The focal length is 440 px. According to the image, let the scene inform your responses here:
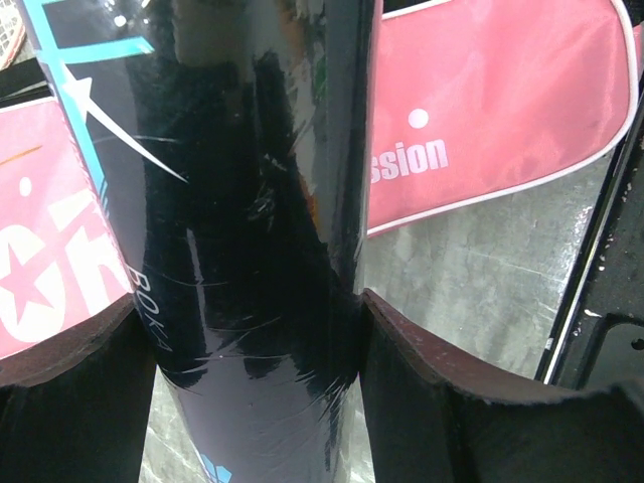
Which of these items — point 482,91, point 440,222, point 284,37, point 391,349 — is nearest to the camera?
point 284,37

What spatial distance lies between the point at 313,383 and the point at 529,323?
19.3cm

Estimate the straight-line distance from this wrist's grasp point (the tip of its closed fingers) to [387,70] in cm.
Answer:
15.7

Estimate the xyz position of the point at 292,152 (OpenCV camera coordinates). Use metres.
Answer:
(-0.005, -0.015, 0.072)

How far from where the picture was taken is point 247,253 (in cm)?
8.0

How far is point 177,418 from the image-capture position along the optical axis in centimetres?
34.7

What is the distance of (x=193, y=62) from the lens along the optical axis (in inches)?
2.35

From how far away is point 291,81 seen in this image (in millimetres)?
66

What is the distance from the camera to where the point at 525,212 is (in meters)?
0.252

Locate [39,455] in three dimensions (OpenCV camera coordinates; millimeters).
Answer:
(-45, 34, 65)

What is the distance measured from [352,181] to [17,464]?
73 mm

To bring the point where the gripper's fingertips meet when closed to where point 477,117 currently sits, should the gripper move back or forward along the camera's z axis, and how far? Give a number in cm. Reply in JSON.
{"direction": "forward", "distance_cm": 8.6}

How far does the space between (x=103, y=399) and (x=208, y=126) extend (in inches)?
2.51

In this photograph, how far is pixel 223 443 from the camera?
0.117 metres

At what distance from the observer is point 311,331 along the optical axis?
0.097 meters

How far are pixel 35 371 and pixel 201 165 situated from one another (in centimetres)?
4.7

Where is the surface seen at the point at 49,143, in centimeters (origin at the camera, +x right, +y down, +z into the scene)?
(-22.0, -8.0, 33.1)

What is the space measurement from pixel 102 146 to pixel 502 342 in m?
0.254

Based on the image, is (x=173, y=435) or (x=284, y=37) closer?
(x=284, y=37)

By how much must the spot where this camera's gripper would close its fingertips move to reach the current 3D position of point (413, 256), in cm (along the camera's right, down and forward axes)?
(7.6, -0.9, 12.5)

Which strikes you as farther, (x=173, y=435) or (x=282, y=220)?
(x=173, y=435)

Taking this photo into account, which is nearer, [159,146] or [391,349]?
[159,146]

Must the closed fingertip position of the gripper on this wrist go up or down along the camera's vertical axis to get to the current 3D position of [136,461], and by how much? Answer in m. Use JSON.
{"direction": "down", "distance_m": 0.040}

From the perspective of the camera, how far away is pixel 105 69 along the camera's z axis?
59mm

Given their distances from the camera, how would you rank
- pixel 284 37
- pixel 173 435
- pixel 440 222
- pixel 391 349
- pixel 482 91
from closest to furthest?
pixel 284 37
pixel 391 349
pixel 482 91
pixel 440 222
pixel 173 435

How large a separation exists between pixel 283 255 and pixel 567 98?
0.199m

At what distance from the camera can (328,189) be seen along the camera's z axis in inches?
3.14
